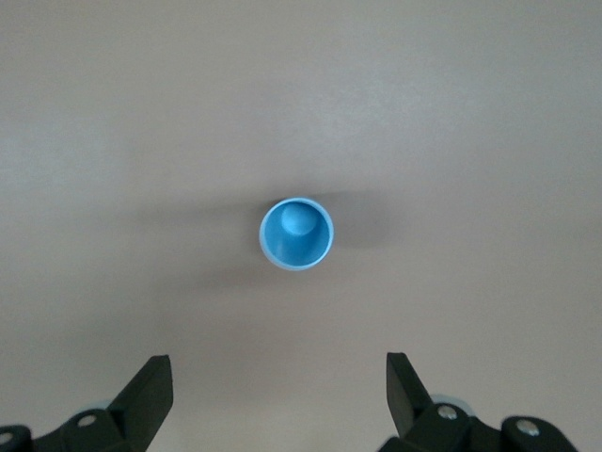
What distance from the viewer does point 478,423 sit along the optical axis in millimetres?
106

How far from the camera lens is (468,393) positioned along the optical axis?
545mm

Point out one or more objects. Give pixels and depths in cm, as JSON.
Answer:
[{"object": "cup", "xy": [296, 234], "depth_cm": 50.0}]

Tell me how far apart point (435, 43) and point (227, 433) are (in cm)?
63.7

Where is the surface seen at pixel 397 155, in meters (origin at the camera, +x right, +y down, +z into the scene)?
(0.125, -0.096, 0.485)

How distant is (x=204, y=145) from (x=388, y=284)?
1.050 ft

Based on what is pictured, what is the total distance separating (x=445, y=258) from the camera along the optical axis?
0.509 metres

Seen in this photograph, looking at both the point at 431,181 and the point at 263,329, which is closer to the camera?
the point at 431,181

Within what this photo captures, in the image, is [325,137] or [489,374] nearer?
[325,137]

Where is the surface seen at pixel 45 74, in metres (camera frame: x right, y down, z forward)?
(-0.341, -0.202, 0.477)

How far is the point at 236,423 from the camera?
56.5 cm

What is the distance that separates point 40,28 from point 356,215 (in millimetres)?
478

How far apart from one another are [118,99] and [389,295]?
45.8cm

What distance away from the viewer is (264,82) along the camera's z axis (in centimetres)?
47.2

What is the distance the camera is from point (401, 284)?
517 mm

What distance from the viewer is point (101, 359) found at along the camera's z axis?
0.551 metres

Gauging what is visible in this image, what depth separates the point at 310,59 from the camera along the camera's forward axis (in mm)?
466

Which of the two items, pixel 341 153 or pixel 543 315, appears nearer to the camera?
pixel 341 153
